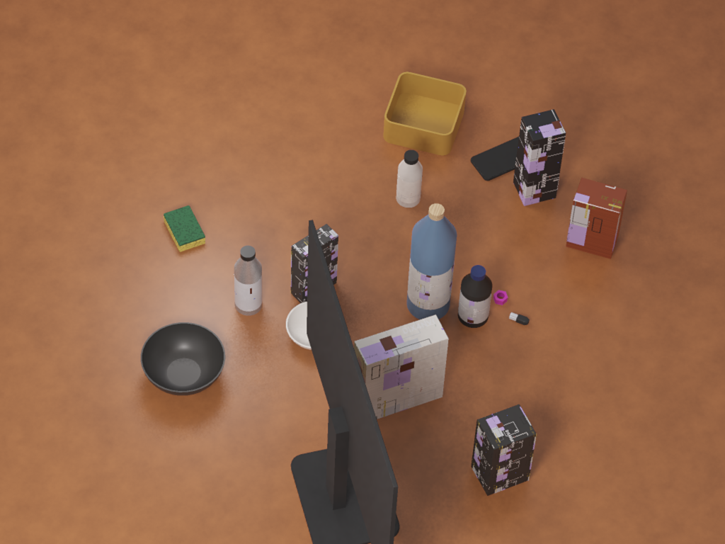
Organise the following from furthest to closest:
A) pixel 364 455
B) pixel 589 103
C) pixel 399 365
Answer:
pixel 589 103 > pixel 399 365 > pixel 364 455

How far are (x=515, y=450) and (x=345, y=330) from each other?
496mm

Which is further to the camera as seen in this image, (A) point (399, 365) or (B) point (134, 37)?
(B) point (134, 37)

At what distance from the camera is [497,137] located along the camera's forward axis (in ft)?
16.79

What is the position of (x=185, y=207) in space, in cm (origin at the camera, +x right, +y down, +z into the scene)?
(-36.8, -13.4, 494.8)

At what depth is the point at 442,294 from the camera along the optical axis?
4.76 meters

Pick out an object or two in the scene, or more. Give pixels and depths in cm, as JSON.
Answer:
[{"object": "bin", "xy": [424, 113], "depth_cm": 514.7}]

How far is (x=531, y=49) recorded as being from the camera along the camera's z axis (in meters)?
5.27

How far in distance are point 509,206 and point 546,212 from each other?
78 millimetres

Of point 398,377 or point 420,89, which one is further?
point 420,89

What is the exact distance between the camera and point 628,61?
525.9cm

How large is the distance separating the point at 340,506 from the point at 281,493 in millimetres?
120

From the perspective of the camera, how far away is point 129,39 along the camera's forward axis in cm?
525.3

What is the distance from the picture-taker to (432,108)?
515.6 cm

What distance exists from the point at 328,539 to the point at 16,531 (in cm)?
59.0

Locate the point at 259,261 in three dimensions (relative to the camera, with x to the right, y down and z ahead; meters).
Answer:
(-0.205, -0.020, 4.739)

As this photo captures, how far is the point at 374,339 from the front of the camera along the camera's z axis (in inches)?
179.00

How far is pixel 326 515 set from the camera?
178.71 inches
